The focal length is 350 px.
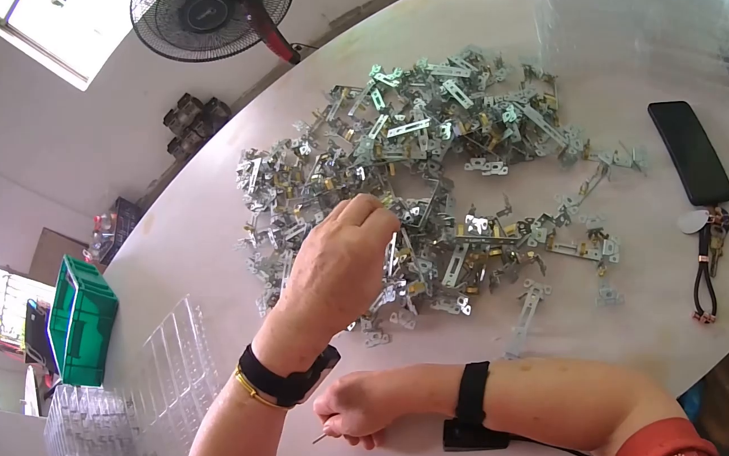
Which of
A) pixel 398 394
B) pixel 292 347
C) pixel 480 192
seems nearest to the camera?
pixel 292 347

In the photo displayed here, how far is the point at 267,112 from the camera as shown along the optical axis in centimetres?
74.1

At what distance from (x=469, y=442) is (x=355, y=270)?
0.211 m

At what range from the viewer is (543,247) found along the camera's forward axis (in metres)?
0.355

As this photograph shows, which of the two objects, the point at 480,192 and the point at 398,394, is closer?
the point at 398,394

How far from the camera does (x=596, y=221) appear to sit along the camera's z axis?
1.062 ft

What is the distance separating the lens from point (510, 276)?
36.7 cm

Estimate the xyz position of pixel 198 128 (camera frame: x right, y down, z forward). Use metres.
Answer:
(-1.302, -0.810, 2.439)

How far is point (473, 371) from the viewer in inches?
11.37

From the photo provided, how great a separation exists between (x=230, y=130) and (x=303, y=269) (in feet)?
2.092

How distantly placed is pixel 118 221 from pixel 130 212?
0.244 metres

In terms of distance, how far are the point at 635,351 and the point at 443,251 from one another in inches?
9.71

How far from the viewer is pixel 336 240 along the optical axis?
0.284 metres

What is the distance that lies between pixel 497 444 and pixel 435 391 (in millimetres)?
95

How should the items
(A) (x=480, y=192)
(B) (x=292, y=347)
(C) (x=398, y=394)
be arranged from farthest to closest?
(A) (x=480, y=192)
(C) (x=398, y=394)
(B) (x=292, y=347)

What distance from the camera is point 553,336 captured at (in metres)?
0.319

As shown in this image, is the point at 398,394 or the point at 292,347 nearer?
the point at 292,347

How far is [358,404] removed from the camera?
0.314 meters

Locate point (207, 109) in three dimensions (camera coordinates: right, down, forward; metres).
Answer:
(-1.191, -0.916, 2.332)

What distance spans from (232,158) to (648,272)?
776mm

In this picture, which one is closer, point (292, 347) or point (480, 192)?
point (292, 347)

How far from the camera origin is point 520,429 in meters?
0.251

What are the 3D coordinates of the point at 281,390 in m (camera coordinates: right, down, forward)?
(-0.079, 0.144, 0.284)
